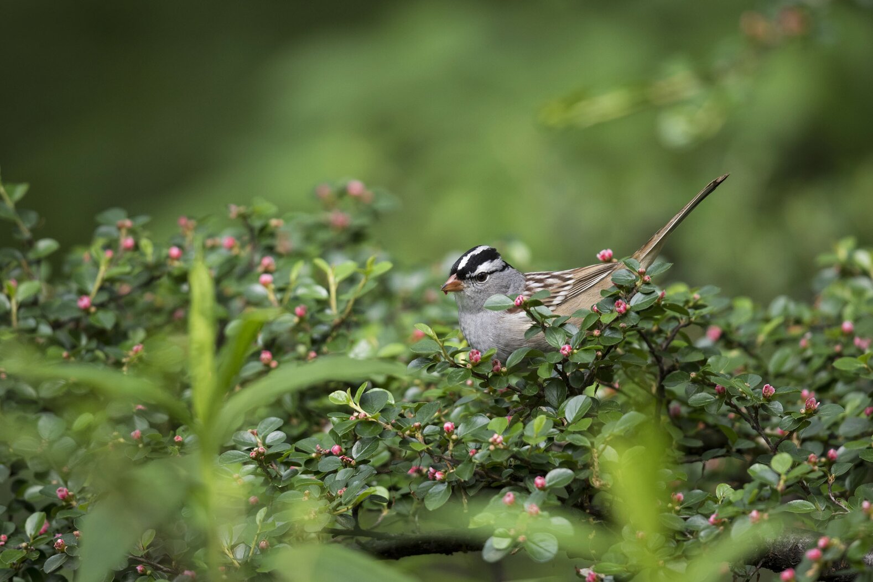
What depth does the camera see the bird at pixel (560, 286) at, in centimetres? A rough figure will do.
69 cm
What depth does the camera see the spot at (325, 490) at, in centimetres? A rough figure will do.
52 cm
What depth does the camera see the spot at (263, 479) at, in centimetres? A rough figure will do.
54 cm
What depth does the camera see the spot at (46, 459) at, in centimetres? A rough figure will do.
57 cm
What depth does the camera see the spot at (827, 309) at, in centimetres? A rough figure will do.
67 cm
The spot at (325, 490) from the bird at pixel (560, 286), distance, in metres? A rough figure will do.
0.22 m
